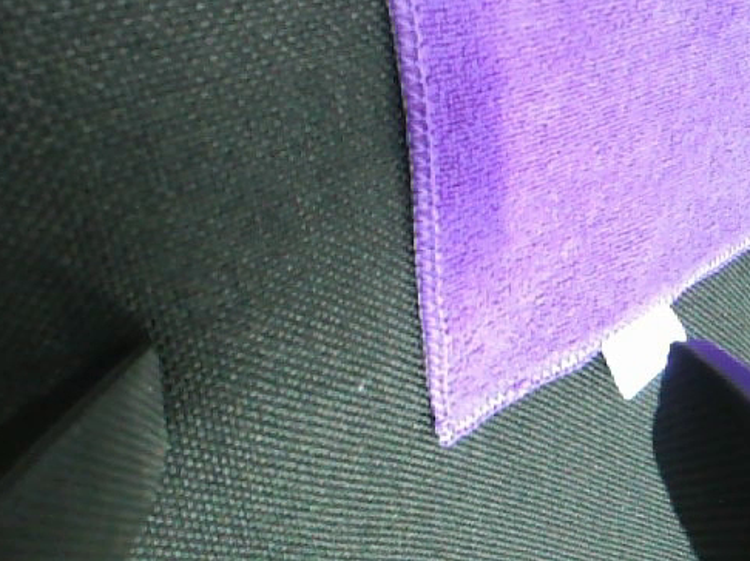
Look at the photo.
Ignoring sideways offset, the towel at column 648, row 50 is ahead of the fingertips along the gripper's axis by 7 cm.
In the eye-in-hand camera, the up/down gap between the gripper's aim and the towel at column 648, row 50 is 4 cm up.
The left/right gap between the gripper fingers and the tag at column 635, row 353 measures 6 cm to the right.
